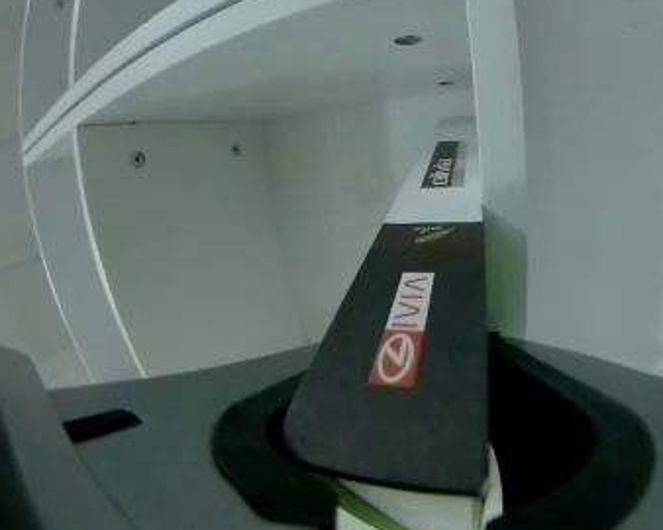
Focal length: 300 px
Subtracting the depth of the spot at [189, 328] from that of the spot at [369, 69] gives -171 mm.
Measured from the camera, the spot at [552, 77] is 203 mm away.
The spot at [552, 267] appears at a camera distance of 287 mm.
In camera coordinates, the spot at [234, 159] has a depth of 363 mm.
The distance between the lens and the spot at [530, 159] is 251 mm.
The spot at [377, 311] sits 85 mm from the camera.
